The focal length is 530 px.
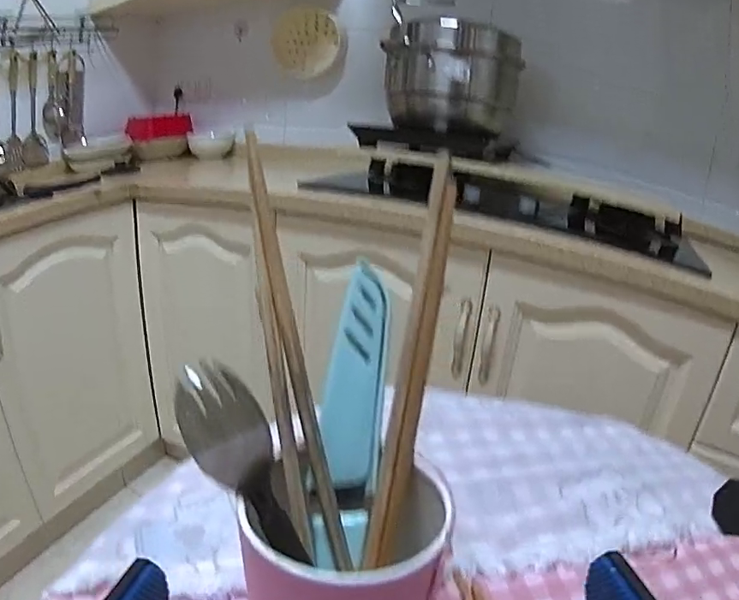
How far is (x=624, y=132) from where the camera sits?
115.0cm

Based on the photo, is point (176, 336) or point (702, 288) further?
point (176, 336)

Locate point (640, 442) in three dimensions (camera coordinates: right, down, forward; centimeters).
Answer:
(24.2, 11.7, 41.1)

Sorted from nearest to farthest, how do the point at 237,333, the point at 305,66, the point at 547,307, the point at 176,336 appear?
1. the point at 547,307
2. the point at 237,333
3. the point at 176,336
4. the point at 305,66

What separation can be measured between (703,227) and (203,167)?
4.195ft

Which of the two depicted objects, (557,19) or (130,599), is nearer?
(130,599)

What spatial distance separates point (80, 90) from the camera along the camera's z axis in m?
1.435

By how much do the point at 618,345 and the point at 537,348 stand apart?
0.133 metres

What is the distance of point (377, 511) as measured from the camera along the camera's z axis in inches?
7.93

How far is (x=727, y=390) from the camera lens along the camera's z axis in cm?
68.3

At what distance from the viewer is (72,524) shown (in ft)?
3.520

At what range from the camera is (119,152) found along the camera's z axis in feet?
4.709

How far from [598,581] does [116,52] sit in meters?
1.933

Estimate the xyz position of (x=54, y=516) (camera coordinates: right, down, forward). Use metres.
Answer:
(-0.763, 0.475, 1.018)

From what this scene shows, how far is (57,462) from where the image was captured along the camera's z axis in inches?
40.47

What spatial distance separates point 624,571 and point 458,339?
2.542 feet

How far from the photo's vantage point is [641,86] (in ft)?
3.588

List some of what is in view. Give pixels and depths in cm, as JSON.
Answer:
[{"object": "metal spork", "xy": [222, 424], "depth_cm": 17.6}, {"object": "blue utensil", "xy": [360, 373], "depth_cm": 21.7}]
